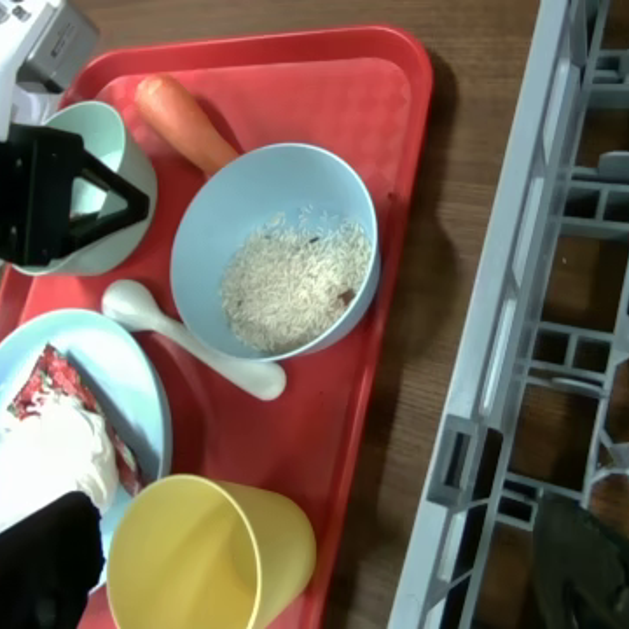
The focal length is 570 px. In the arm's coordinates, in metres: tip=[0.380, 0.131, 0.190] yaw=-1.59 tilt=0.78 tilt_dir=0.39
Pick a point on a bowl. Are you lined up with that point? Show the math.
Bowl: pixel (290, 186)
Spot straight below the gripper: (427, 497)
Offset right in the picture ≈ -0.085 m
Offset up in the picture ≈ 0.166 m
Picture right, in the arm's axes = (cos(yaw), sin(yaw)) = (cos(-1.59), sin(-1.59)) = (-0.019, -1.000)
Picture up, in the arm's axes = (-sin(yaw), cos(yaw)) = (1.000, -0.019)
Move = offset right × picture right + offset up × picture up = -0.085 × (-0.019, -1.000) + 0.166 × (1.000, -0.019) = (0.168, 0.082) m
New position = tip + move = (0.380, 0.131) + (0.168, 0.082) = (0.548, 0.213) m
Length of the move = √(0.168² + 0.082²) = 0.187 m
Lined up (within 0.02 m)? 0.187 ≥ 0.02, so no
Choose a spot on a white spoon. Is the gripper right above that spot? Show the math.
White spoon: pixel (131, 308)
Spot straight below the gripper: (427, 497)
Offset right in the picture ≈ -0.204 m
Offset up in the picture ≈ 0.109 m
Picture right, in the arm's axes = (cos(yaw), sin(yaw)) = (cos(-1.59), sin(-1.59)) = (-0.019, -1.000)
Picture up, in the arm's axes = (-sin(yaw), cos(yaw)) = (1.000, -0.019)
Move = offset right × picture right + offset up × picture up = -0.204 × (-0.019, -1.000) + 0.109 × (1.000, -0.019) = (0.113, 0.202) m
New position = tip + move = (0.380, 0.131) + (0.113, 0.202) = (0.493, 0.333) m
Length of the move = √(0.113² + 0.202²) = 0.231 m
Lined up (within 0.02 m)? 0.231 ≥ 0.02, so no
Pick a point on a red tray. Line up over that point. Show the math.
Red tray: pixel (329, 88)
Spot straight below the gripper: (427, 497)
Offset right in the picture ≈ -0.070 m
Offset up in the picture ≈ 0.244 m
Picture right, in the arm's axes = (cos(yaw), sin(yaw)) = (cos(-1.59), sin(-1.59)) = (-0.019, -1.000)
Picture up, in the arm's axes = (-sin(yaw), cos(yaw)) = (1.000, -0.019)
Move = offset right × picture right + offset up × picture up = -0.070 × (-0.019, -1.000) + 0.244 × (1.000, -0.019) = (0.245, 0.065) m
New position = tip + move = (0.380, 0.131) + (0.245, 0.065) = (0.625, 0.196) m
Length of the move = √(0.245² + 0.065²) = 0.253 m
Already lined up (within 0.02 m)? 0.253 ≥ 0.02, so no
